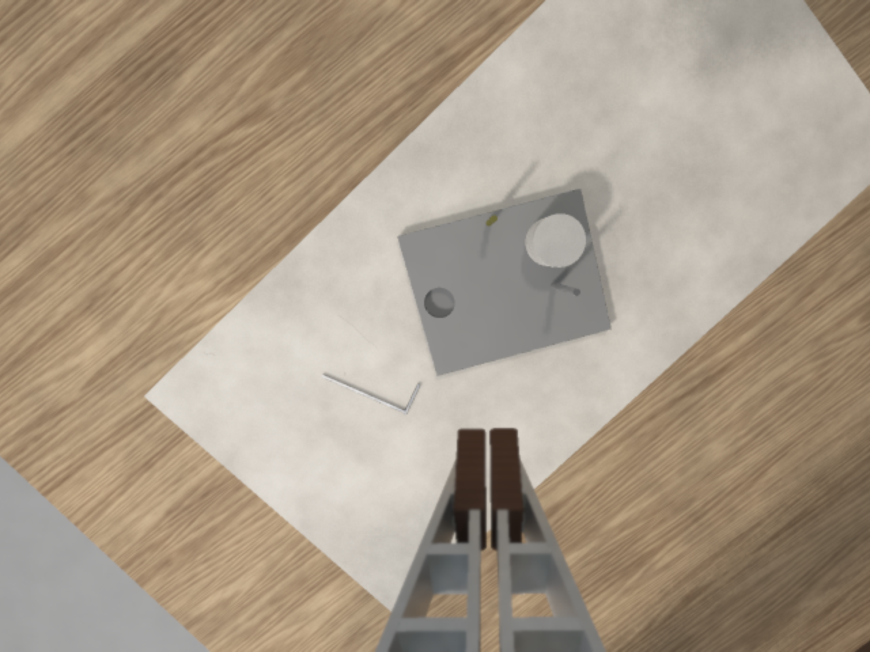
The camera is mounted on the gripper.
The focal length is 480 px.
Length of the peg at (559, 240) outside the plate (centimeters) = 4
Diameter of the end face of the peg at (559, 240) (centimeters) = 3
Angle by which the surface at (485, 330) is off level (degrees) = 0
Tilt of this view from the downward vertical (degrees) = 9
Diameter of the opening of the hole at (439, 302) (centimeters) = 2
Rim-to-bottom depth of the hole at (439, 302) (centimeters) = 1
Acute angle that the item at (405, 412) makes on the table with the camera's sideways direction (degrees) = 25
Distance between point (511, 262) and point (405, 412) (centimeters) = 14
